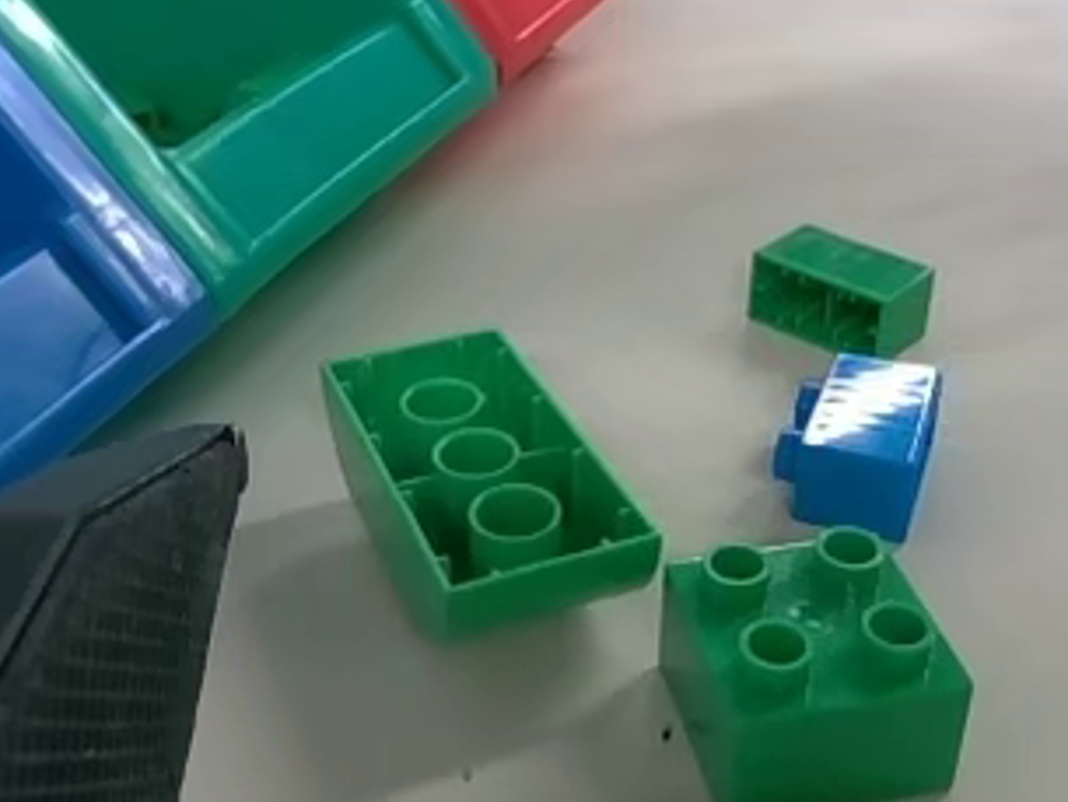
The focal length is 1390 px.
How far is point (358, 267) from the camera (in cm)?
30.4
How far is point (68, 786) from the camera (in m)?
0.070
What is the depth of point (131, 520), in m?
0.080
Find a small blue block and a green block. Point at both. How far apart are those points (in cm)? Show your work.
Small blue block: at (859, 443), depth ≈ 22.4 cm
Green block: at (817, 684), depth ≈ 17.1 cm
Offset across the image ≈ 3.2 cm
Depth offset = 22.4 − 17.1 = 5.3 cm
Total distance = √(offset across the image² + depth offset²) = √(3.2² + 5.3²) = 6.2 cm
